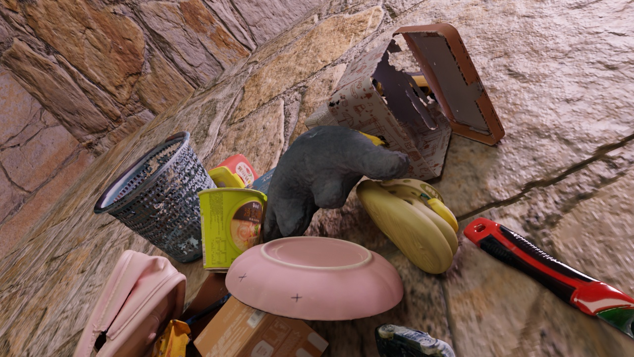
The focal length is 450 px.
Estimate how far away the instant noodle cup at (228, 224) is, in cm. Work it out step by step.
Endpoints: (226, 187), (226, 271)
Physical size ≈ 13.4 cm
Apparent size = 271 - 187 = 84 px
Depth = focal length × physical size / apparent size = 450 × 13.4 / 84 = 71.8 cm
